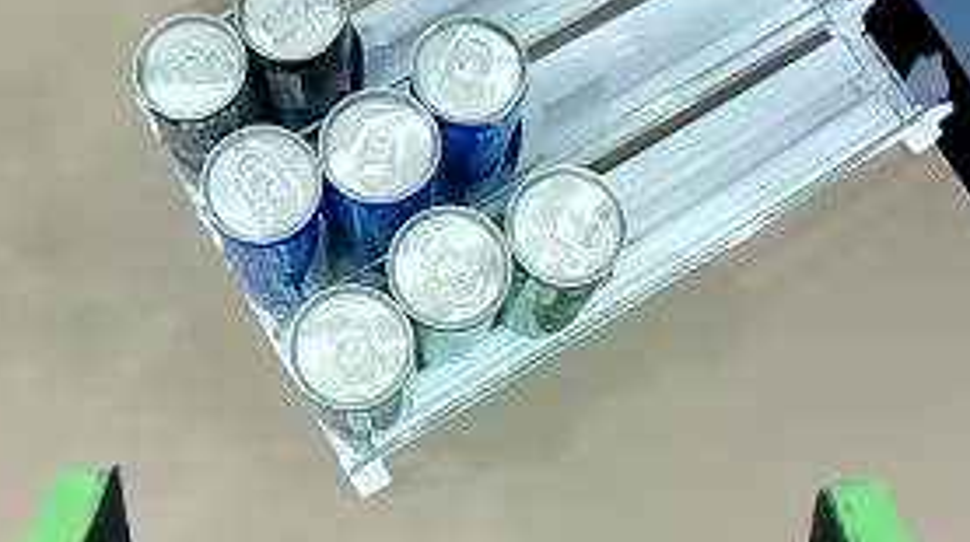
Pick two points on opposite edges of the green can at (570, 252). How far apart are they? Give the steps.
Real span ≈ 4.5 cm
Endpoints: (511, 250), (620, 254)
Apparent span = √((620 − 511)² + (254 − 250)²) = 109 px
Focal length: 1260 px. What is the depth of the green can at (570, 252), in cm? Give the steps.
Depth = focal length × real span / apparent span = 1260 × 4.5 / 109 = 52.0 cm
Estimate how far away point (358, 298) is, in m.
0.510
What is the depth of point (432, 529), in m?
0.620
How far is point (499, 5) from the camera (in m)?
0.703
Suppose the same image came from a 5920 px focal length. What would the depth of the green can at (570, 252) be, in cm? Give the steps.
Depth = focal length × real span / apparent span = 5920 × 4.5 / 109 = 244.4 cm
